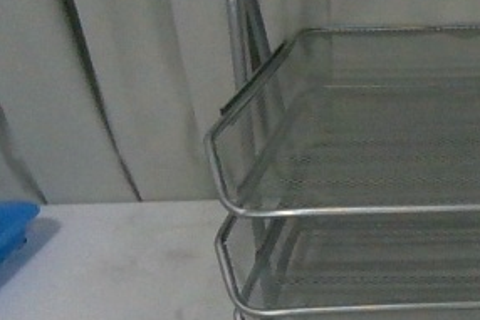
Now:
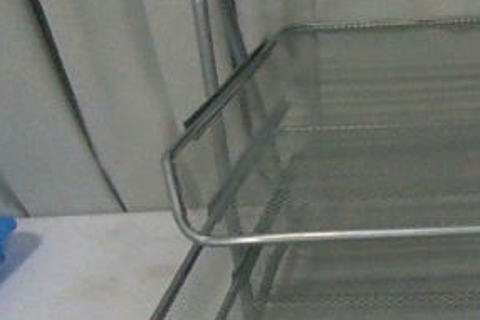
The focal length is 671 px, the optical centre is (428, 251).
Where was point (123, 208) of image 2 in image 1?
[138, 198]
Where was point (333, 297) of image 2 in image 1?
[344, 280]
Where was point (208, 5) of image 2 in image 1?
[241, 5]
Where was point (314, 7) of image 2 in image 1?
[330, 11]
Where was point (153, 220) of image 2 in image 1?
[168, 209]
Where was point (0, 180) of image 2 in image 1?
[23, 167]
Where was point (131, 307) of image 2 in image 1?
[152, 287]
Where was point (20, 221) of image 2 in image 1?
[42, 207]
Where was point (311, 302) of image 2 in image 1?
[323, 284]
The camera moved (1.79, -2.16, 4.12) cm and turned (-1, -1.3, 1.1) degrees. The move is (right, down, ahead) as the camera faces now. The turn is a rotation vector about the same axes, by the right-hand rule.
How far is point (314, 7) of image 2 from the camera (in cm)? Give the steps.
Same point in image 1: (330, 11)
Lens distortion: small
With the camera's turn undone = (330, 11) rotated by (1, 1.3, -1.1) degrees = (340, 0)
Parallax in x = 340 - 314 = 26 px
Pixels from centre = 340 - 428 = -88 px
Depth = (focal length * move right - pixels from centre * move ahead) / parallax = (671 * 1.79 - (-88) * 4.12) / 26 = (1201.09 - (-362.56)) / 26 = 1563.65 / 26 = 60.1 cm
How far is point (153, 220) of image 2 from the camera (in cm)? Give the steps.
Same point in image 1: (168, 209)
Lens distortion: small
With the camera's turn undone = (168, 209) rotated by (1, 1.3, -1.1) degrees = (184, 202)
Parallax in x = 184 - 153 = 31 px
Pixels from centre = 184 - 428 = -244 px
Depth = (focal length * move right - pixels from centre * move ahead) / parallax = (671 * 1.79 - (-244) * 4.12) / 31 = (1201.09 - (-1005.28)) / 31 = 2206.37 / 31 = 71.2 cm
